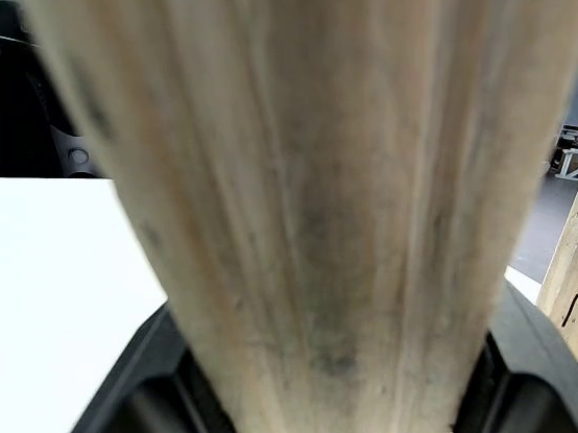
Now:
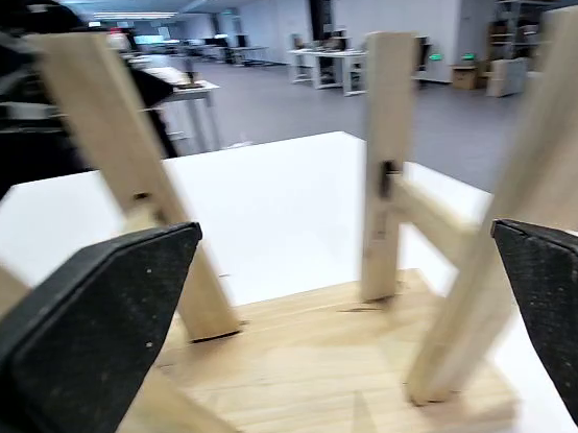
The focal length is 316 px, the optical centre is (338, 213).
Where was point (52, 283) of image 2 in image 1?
on the gripper
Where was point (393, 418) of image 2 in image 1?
out of view
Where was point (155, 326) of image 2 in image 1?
on the gripper
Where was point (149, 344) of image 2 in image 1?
on the gripper
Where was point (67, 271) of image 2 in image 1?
on the gripper
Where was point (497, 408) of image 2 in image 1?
out of view
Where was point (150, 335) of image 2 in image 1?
on the gripper
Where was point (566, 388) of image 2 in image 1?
on the gripper
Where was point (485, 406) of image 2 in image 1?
out of view
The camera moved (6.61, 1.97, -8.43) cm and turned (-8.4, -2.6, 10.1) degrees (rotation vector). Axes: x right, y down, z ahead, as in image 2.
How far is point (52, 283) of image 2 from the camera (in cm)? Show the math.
Same point in image 1: it moves with the camera, so can't triangulate
Depth ≈ 5.7 cm
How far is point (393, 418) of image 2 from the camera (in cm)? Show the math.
Same point in image 1: out of view, so can't triangulate
Depth ≈ 18.8 cm
